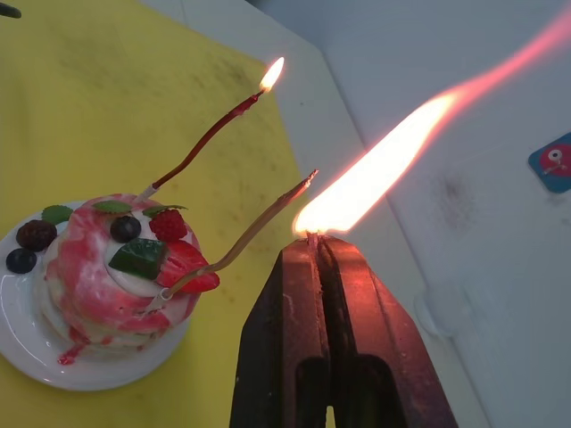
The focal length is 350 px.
Between the spot at pixel (177,370) and the spot at pixel (463,234), the one that comes first in depth is the spot at pixel (177,370).
The depth of the spot at pixel (102,352) is 20 cm.
The distance from the camera to the spot at pixel (3,102) is 25 cm.
Between the spot at pixel (88,291) and the spot at pixel (35,258), the lens is nearest to the spot at pixel (88,291).
From the viewpoint of this photo, the spot at pixel (186,231) is 20 cm away.
